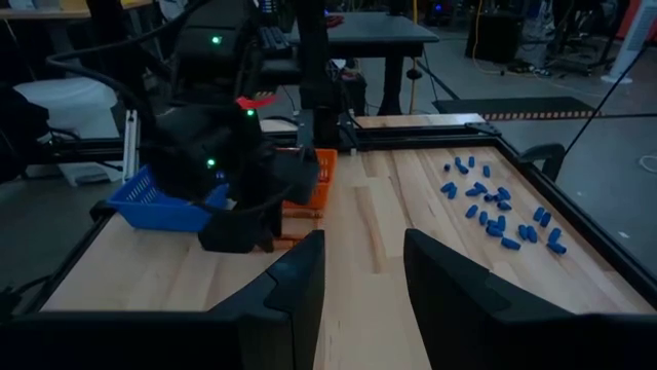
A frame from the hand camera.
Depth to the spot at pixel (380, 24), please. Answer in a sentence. The range from the camera to the spot at pixel (380, 24) is 119 centimeters.
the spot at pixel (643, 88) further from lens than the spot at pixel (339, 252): yes
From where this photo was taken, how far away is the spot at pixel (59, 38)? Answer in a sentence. The camera's distance to the spot at pixel (59, 38) comes out to 203 centimeters.
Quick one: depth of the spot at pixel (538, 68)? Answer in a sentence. In this image, the depth of the spot at pixel (538, 68) is roughly 396 centimeters.
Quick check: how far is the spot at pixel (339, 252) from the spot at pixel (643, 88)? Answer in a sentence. In the real scene, the spot at pixel (339, 252) and the spot at pixel (643, 88) are separated by 449 centimeters, point to point.
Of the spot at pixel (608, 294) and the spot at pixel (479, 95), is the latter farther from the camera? yes
